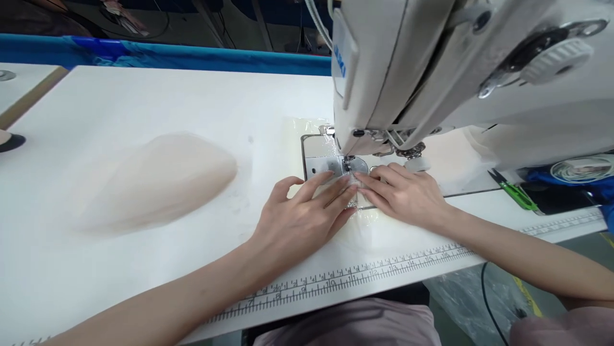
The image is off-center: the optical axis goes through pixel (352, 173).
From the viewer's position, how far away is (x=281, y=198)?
0.543 feet

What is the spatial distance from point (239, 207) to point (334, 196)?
0.128 meters

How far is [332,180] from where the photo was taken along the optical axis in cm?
22.9

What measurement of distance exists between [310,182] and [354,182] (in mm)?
81

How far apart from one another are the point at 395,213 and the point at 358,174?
0.292 feet

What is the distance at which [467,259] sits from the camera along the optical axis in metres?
0.207

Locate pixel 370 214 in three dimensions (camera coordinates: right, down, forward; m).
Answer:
(0.026, 0.078, 0.218)

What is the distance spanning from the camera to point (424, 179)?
197 millimetres

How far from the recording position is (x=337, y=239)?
0.197 meters

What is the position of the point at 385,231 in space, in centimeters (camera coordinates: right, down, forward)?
(4.6, 10.6, 21.0)

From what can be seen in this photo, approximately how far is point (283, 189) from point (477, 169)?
0.324 metres

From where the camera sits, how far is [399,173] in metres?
0.194

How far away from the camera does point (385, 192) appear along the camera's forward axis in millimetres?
190

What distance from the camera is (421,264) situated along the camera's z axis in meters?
0.197

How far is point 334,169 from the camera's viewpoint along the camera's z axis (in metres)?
0.246

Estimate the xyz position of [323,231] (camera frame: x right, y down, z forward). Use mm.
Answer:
(-30, 81, 161)
